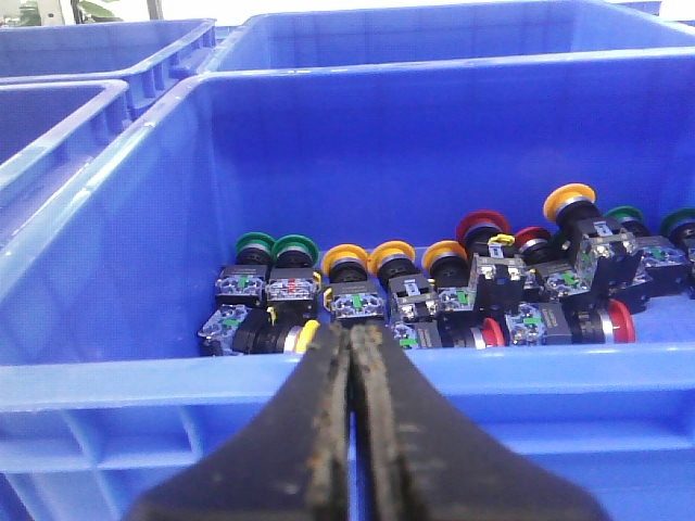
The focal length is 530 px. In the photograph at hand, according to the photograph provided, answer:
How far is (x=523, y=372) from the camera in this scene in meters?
0.131

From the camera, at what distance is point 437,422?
7.4 cm

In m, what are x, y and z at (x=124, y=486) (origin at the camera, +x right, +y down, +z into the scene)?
(-0.063, 0.070, 0.153)

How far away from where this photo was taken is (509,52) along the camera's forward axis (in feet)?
2.112

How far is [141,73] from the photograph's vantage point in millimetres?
434

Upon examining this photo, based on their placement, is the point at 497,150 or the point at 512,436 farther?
the point at 497,150

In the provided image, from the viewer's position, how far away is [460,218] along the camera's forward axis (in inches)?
17.69

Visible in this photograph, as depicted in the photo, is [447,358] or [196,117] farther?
[196,117]

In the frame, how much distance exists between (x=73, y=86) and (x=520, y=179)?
348 millimetres

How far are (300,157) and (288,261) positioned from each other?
0.082 m

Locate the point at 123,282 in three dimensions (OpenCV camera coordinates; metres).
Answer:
(-0.106, 0.021, 0.253)

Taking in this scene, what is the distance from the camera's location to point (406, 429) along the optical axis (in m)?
0.072

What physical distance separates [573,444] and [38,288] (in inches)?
6.99

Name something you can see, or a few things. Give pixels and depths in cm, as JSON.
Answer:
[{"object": "button crate", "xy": [109, 271], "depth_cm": 23.9}]

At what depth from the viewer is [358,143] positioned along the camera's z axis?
41.6cm

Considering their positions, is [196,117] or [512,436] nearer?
[512,436]

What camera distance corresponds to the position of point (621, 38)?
548 millimetres

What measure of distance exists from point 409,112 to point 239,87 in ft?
0.419
